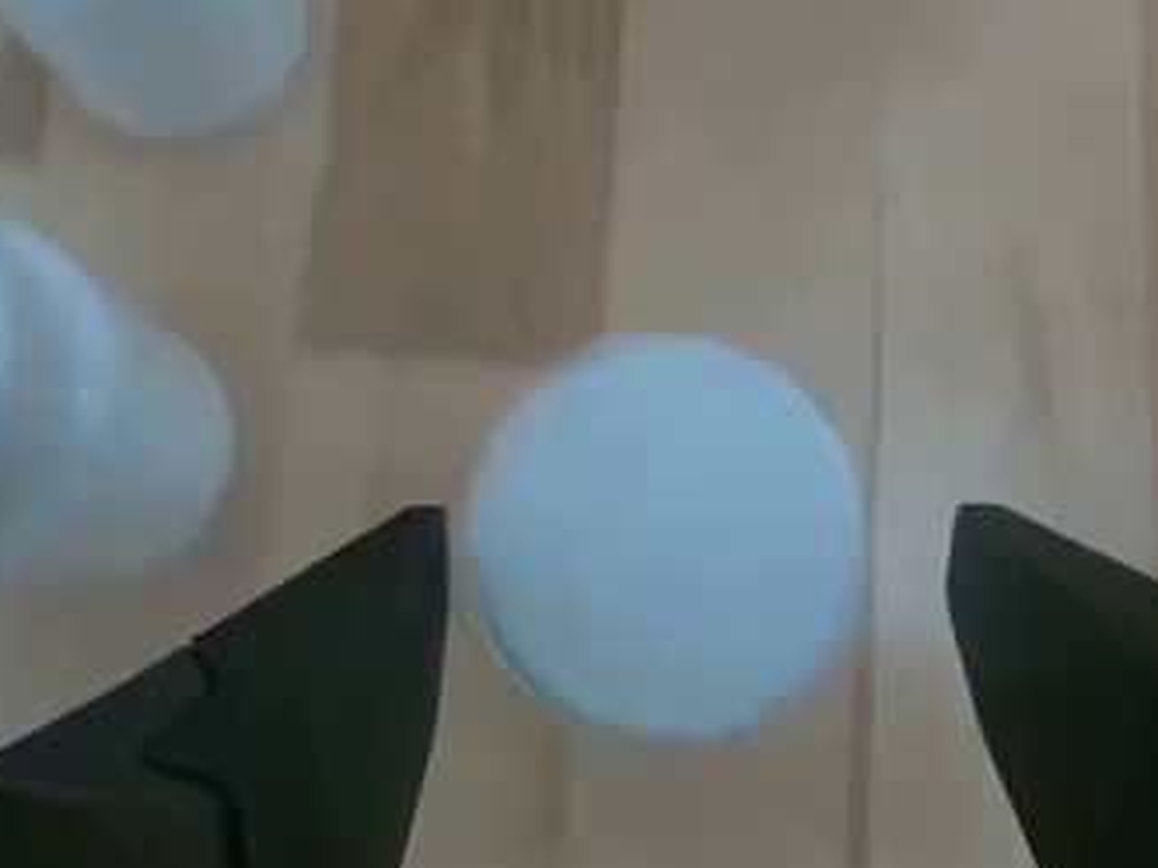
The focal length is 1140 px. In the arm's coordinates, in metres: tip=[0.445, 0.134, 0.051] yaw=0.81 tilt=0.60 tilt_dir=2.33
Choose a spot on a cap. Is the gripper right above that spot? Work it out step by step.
Cap: at (666, 502)
Spot straight below the gripper: (705, 547)
Error right in the picture ≈ -0.005 m
Error up in the picture ≈ 0.004 m
Picture right, in the arm's axes = (cos(yaw), sin(yaw)) = (cos(0.81), sin(0.81)) = (0.689, 0.724)
Picture up, in the arm's axes = (-sin(yaw), cos(yaw)) = (-0.724, 0.689)
Move = error right * picture right + error up * picture up = -0.005 * (0.689, 0.724) + 0.004 * (-0.724, 0.689) = (-0.006, -0.001) m
New position = tip + move = (0.445, 0.134) + (-0.006, -0.001) = (0.439, 0.133) m
Length of the move = sqrt((-0.006)^2 + (-0.001)^2) = 0.006 m
Lined up (within 0.02 m)? 0.006 < 0.02, so yes
